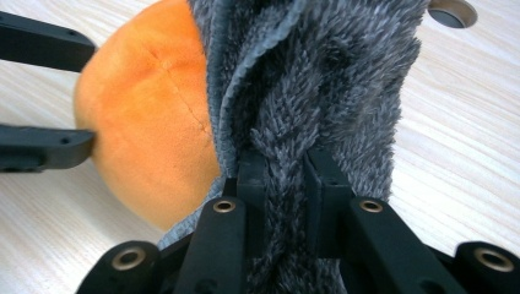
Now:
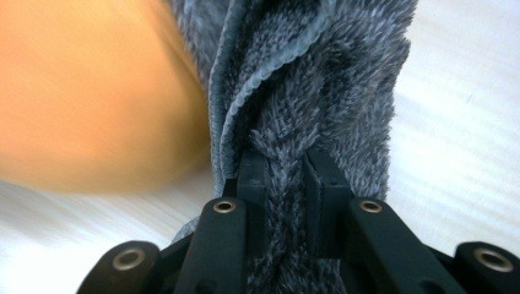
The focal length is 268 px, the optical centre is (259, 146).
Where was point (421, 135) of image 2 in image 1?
[497, 195]
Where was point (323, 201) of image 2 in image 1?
on the gripper
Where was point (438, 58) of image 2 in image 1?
[512, 122]
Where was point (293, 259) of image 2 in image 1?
moved
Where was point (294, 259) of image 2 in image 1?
moved
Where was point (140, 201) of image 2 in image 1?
hidden
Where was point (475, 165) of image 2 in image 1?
out of view
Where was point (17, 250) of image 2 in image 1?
hidden
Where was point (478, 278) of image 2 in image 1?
on the gripper
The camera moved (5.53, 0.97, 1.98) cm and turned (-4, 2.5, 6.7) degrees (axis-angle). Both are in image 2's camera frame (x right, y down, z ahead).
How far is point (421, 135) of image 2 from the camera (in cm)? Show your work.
Match in image 1: (497, 195)
Lens distortion: small
With the camera's turn undone = (497, 195) rotated by (4, -2.5, -6.7) degrees = (478, 148)
Disparity in x = 478 − 421 = 57 px
Pixels from centre = 478 − 259 = 219 px
Depth = (focal length × move right − pixels from centre × move ahead) / disparity = (268 × 5.53 − 219 × 1.98) / 57 = (1482.04 − 433.62) / 57 = 1048.42 / 57 = 18.4 cm
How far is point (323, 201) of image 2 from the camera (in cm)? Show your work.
Match in image 1: it moves with the camera, so can't triangulate
Depth ≈ 7.2 cm
